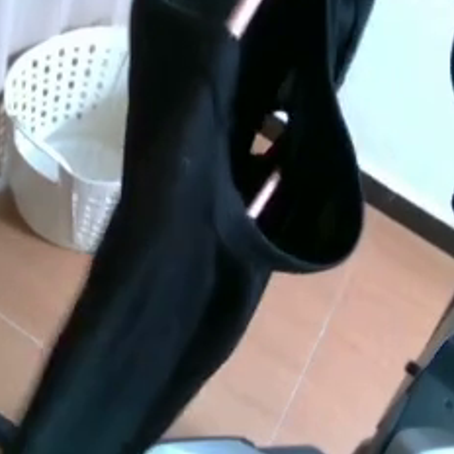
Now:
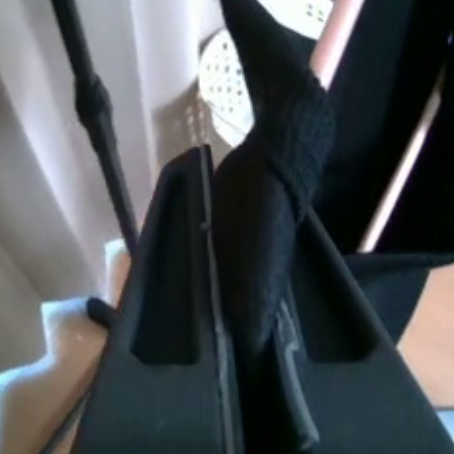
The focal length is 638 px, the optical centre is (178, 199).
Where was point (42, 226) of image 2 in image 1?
out of view
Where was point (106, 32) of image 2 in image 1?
out of view
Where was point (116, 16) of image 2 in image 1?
out of view
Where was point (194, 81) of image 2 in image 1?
out of view
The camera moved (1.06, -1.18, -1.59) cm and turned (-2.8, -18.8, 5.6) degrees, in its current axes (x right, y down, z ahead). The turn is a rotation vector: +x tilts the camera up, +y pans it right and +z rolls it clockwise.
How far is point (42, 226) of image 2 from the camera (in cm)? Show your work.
Same point in image 1: out of view, so can't triangulate
Depth ≈ 105.9 cm
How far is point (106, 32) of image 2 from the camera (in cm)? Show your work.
Same point in image 1: out of view, so can't triangulate
Depth ≈ 92.8 cm
